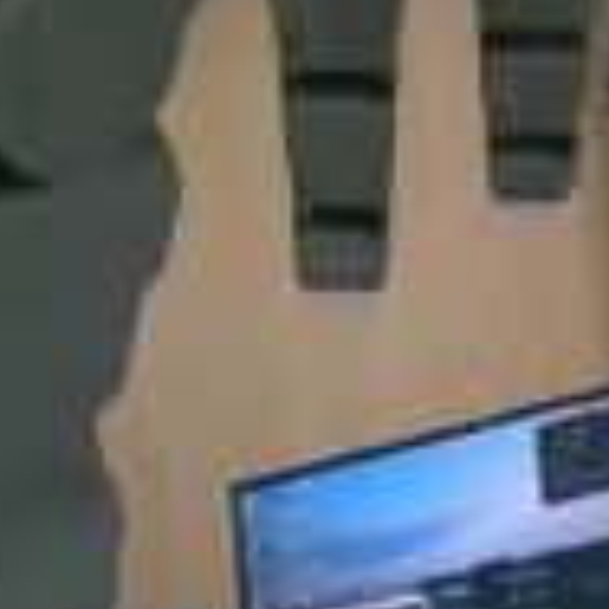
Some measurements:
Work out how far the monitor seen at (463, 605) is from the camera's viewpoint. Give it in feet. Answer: 3.4 feet
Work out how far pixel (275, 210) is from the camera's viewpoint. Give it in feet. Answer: 9.3 feet
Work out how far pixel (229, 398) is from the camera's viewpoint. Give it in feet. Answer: 9.2 feet
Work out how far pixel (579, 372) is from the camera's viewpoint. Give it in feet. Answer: 8.5 feet
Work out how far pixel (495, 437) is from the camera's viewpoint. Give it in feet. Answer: 3.5 feet
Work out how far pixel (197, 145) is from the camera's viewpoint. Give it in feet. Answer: 9.5 feet
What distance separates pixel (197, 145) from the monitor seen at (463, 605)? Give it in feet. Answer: 6.7 feet
